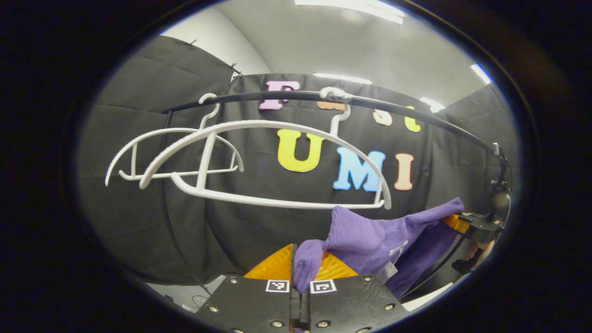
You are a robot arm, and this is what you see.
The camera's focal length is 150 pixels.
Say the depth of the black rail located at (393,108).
Depth: 7.2 inches.
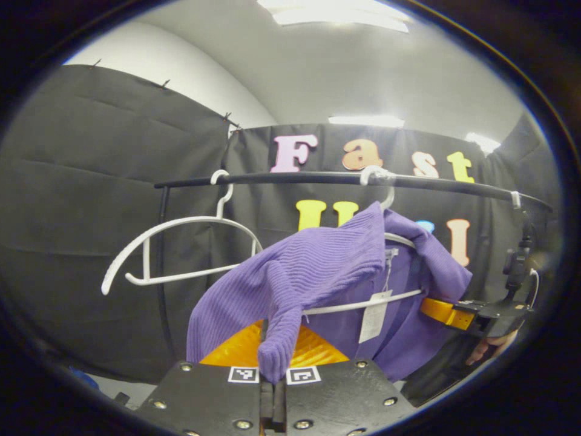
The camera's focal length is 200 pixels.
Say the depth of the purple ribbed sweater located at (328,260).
Depth: 5.8 inches.
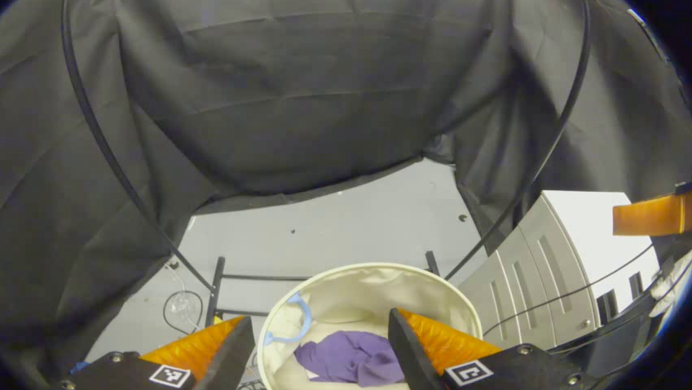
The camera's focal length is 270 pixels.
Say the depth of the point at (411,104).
Depth: 43.9 inches.
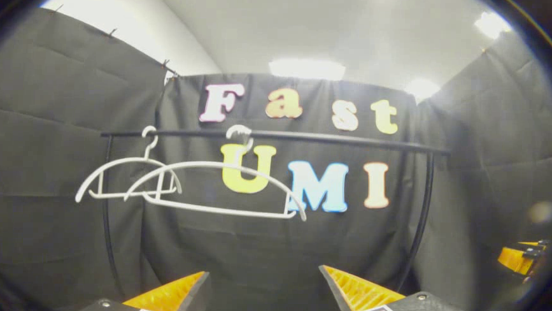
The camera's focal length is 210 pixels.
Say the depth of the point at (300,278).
Depth: 40.0 inches.
